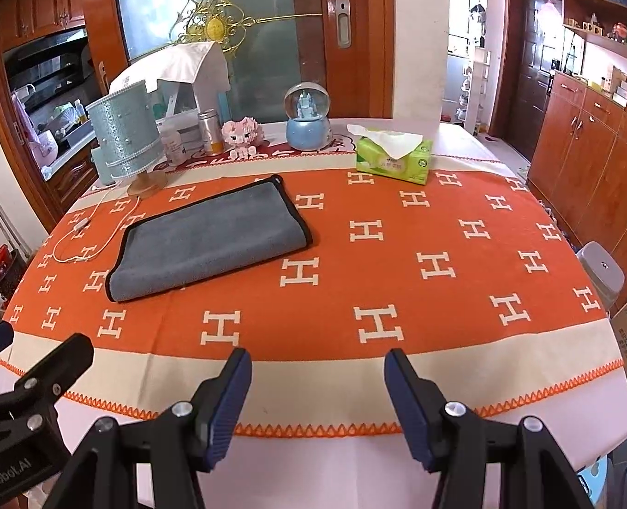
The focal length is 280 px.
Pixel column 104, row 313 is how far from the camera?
32 centimetres

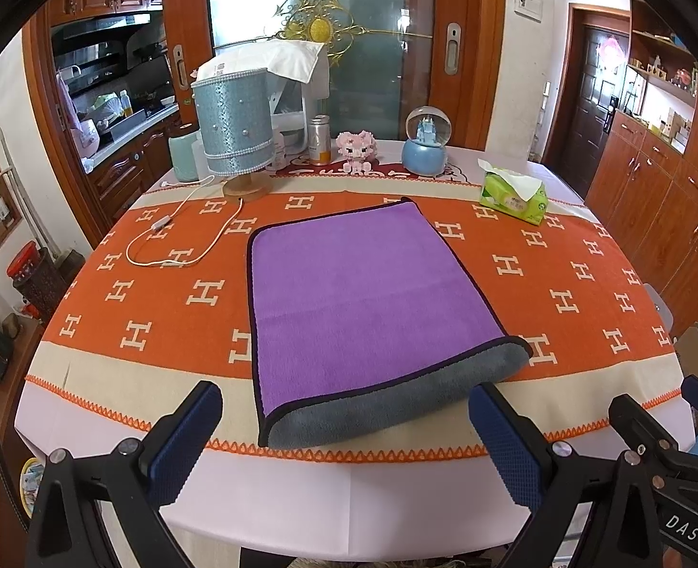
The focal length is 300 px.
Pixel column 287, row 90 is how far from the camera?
56 centimetres

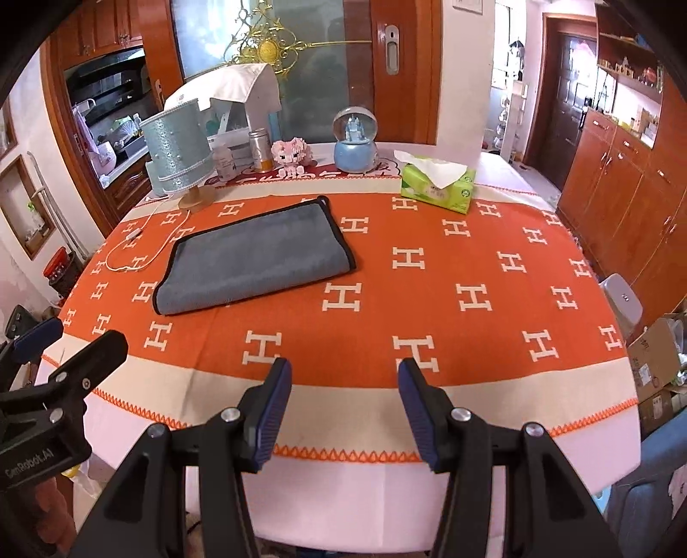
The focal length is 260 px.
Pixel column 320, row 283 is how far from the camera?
35 centimetres

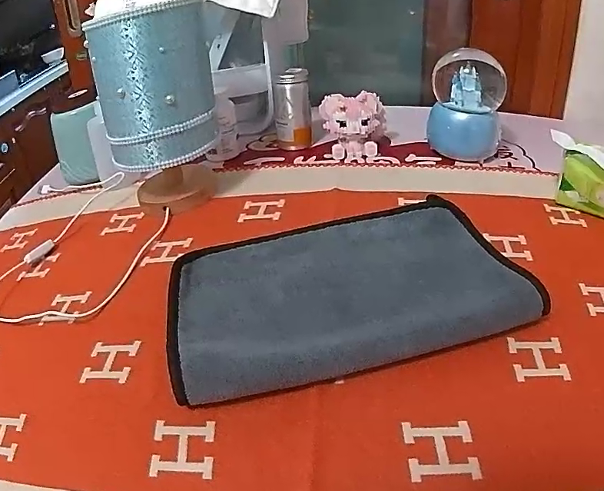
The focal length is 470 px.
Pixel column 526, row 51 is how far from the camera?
74 centimetres

